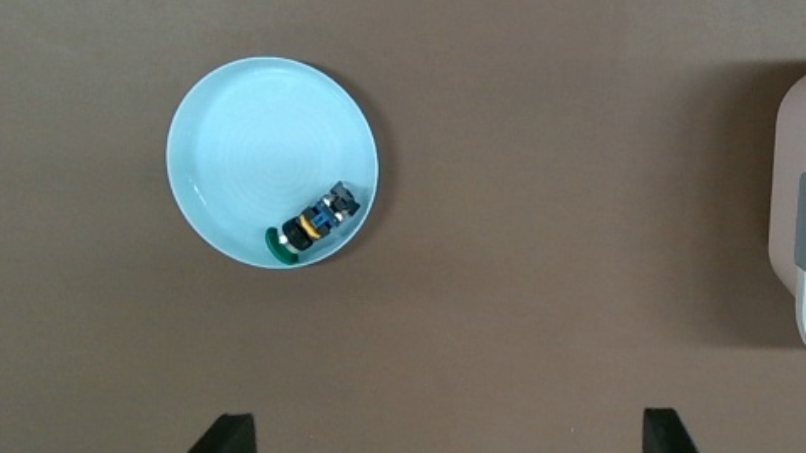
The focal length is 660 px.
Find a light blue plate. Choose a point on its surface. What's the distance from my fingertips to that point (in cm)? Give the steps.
Where the fingertips would meet: at (454, 422), depth ≈ 16.4 cm
Light blue plate: at (262, 137), depth ≈ 57.8 cm
Ahead = object depth − fingertip depth = 57.8 − 16.4 = 41.4 cm
Right of the fingertips ≈ -19.5 cm
Down from the fingertips ≈ -9.5 cm
Total distance = √(ahead² + right² + down²) = √(41.4² + (-19.5)² + (-9.5)²) = 46.7 cm
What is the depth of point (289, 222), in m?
0.557
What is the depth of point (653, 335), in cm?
59.6
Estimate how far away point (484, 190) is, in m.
0.579
